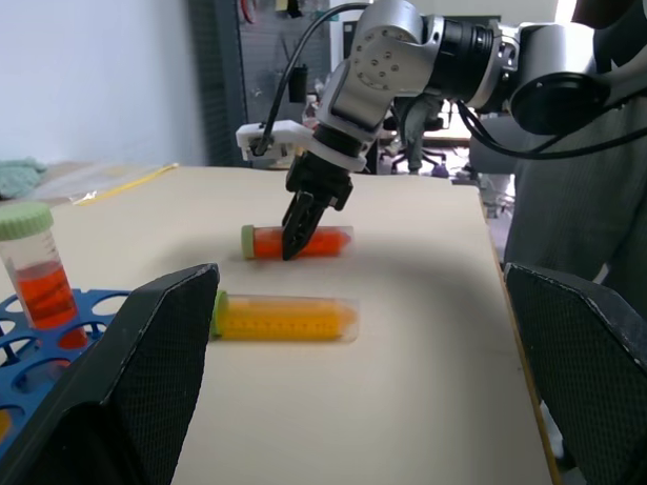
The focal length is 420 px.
Along the camera's viewing axis, the spot at pixel x=446, y=406 is 24.9 cm out.
Seen from the camera, the spot at pixel x=610, y=330 lies at a depth of 6.6 cm.
From the spot at pixel x=553, y=84 to the spot at pixel x=229, y=12 it is 102.7 cm.
From the lens, the spot at pixel x=348, y=120 is about 37.4 cm away.
In this image, the depth of the spot at pixel x=553, y=84 is roughly 30.6 cm.
